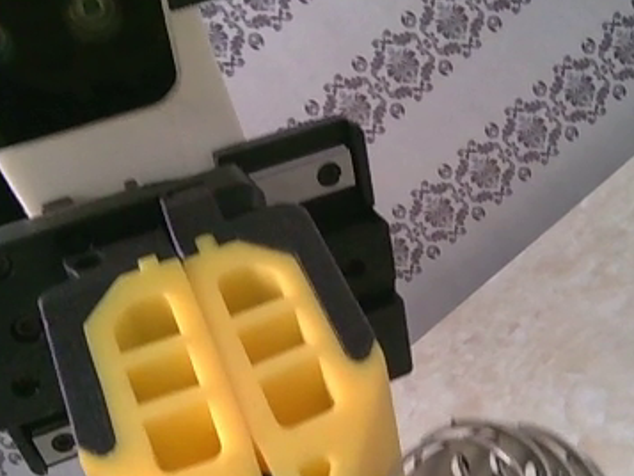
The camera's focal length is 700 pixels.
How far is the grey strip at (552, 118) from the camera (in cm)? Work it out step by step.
Physical size ≈ 6.3 cm
Opposite edges: (531, 94), (572, 141)
Size in the image = √((572 - 531)² + (141 - 94)²) = 62 px
Distance from the camera = focal length × physical size / size in the image = 700 × 6.3 / 62 = 71.1 cm
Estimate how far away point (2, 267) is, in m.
0.138
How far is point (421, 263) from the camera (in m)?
0.723
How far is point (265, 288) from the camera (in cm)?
12.7
